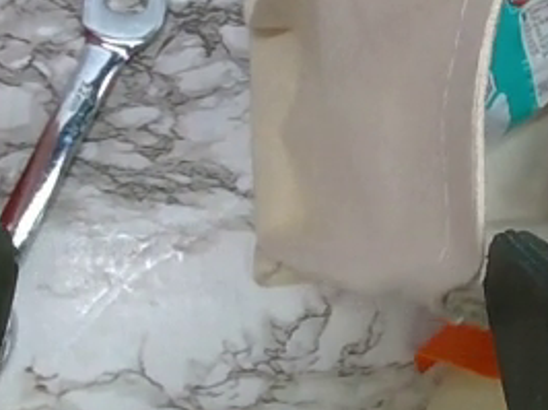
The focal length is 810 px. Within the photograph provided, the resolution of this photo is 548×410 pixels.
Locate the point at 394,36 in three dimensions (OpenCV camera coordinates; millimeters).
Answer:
(33, -46, 217)

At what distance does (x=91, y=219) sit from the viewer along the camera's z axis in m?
0.403

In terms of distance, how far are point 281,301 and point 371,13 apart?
19.9 cm

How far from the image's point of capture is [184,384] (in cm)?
39.6

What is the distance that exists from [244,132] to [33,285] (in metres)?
0.128

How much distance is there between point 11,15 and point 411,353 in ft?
0.875

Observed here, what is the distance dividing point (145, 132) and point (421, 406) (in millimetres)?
193

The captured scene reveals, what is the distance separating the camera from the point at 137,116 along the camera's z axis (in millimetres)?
411

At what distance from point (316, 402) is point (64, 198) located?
15.9cm

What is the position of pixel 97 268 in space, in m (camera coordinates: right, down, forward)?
(-0.086, 0.031, 0.400)

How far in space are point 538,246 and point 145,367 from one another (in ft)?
0.947

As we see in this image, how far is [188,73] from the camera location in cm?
41.5

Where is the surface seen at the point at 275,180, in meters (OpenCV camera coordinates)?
(0.001, -0.012, 0.389)

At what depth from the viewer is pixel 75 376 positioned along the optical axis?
39.3 cm

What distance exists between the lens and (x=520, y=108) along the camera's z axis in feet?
1.228

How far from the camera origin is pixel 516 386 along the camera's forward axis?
0.146m

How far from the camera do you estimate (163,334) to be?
1.306 feet

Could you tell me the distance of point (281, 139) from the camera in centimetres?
38.8
